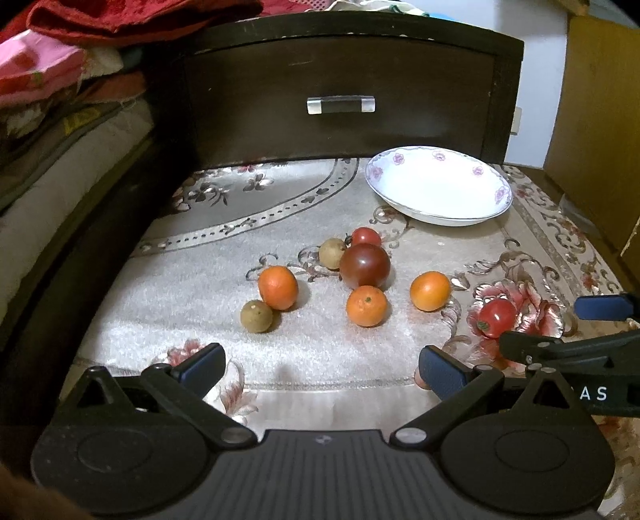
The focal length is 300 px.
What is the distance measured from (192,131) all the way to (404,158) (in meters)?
0.313

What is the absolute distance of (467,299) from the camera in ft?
0.766

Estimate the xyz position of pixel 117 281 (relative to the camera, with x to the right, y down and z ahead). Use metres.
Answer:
(-0.222, 0.005, 0.269)

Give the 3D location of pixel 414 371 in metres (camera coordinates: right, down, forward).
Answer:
(0.065, 0.066, 0.194)

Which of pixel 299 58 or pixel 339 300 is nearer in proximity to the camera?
pixel 339 300

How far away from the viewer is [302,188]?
0.373 meters

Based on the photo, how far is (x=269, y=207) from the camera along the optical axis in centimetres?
34.9

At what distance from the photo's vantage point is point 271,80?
33.0 cm

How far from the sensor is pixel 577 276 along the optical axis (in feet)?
0.757

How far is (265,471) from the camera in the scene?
4.8 cm

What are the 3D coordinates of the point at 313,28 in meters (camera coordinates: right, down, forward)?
(-0.011, -0.309, 0.274)

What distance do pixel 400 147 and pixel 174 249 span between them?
33.9 cm

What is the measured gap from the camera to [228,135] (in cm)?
38.8

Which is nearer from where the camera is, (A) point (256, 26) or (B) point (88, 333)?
(B) point (88, 333)

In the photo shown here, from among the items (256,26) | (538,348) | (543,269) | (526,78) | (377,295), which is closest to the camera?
(538,348)

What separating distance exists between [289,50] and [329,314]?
330 millimetres

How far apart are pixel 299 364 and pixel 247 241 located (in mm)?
154

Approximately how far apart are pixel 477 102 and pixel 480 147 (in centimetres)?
7.7

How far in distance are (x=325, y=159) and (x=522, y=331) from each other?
1.127 feet

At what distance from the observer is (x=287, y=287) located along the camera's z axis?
22.2 centimetres

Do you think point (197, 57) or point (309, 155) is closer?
point (197, 57)

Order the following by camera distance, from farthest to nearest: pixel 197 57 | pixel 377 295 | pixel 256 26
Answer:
pixel 197 57, pixel 256 26, pixel 377 295

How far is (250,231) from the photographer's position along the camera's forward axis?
1.040 ft
